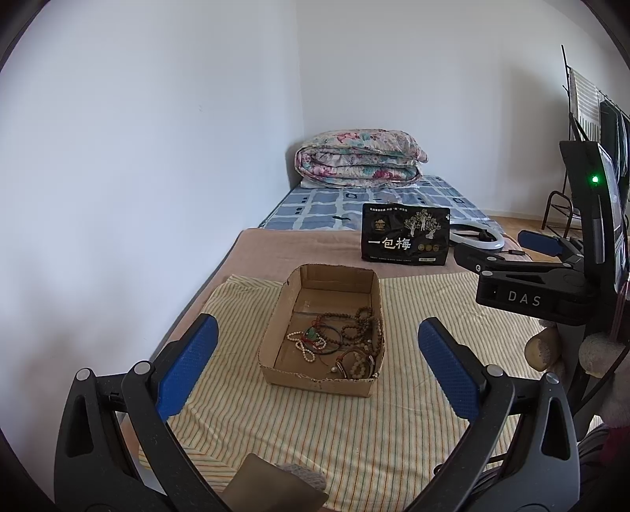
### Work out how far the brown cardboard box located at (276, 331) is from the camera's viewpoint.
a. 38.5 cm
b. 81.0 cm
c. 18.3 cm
a

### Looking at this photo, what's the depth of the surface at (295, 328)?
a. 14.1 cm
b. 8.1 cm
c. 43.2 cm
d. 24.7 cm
c

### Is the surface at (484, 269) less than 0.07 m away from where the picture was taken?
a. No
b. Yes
a

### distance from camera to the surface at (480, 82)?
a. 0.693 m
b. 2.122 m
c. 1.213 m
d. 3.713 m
c

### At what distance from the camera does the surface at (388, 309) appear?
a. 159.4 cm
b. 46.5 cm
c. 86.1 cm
b

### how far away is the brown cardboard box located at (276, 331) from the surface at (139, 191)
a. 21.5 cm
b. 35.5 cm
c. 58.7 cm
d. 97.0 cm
b

